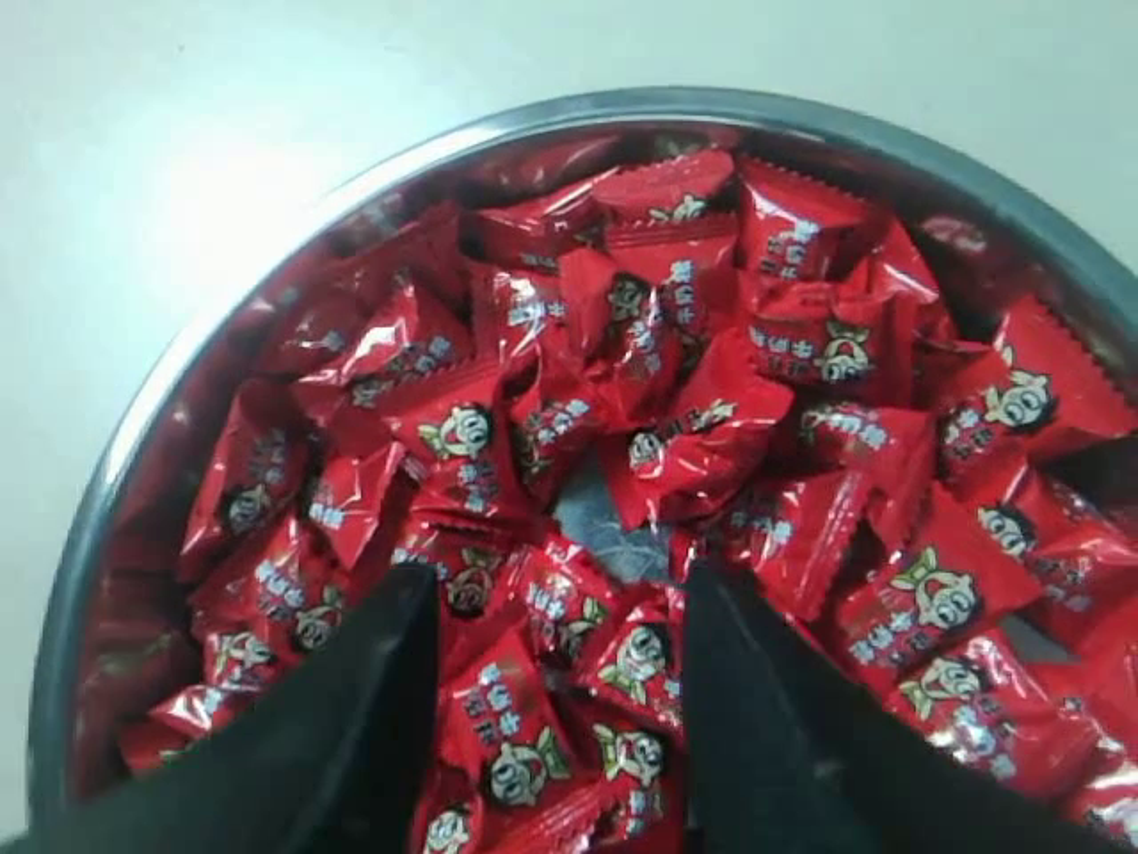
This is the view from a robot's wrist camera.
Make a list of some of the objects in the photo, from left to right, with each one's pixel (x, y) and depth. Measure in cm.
round metal bowl: [114, 646], 18.8 cm
red candy wrapper: [258, 461], 19.9 cm
red candy wrapper: [345, 504], 19.5 cm
red candy wrapper: [411, 335], 19.1 cm
red candy wrapper: [454, 424], 18.7 cm
red candy wrapper: [532, 233], 20.2 cm
red candy wrapper: [566, 595], 18.1 cm
red candy wrapper: [616, 319], 18.5 cm
red candy wrapper: [633, 664], 16.7 cm
red candy wrapper: [681, 189], 18.9 cm
red candy wrapper: [690, 262], 19.0 cm
red candy wrapper: [715, 431], 18.5 cm
red candy wrapper: [793, 536], 17.3 cm
red candy wrapper: [795, 226], 18.6 cm
red candy wrapper: [847, 338], 17.4 cm
red candy wrapper: [895, 449], 17.5 cm
red candy wrapper: [950, 580], 16.8 cm
red candy wrapper: [973, 701], 15.6 cm
red candy wrapper: [1039, 388], 16.7 cm
red candy wrapper: [1083, 564], 16.0 cm

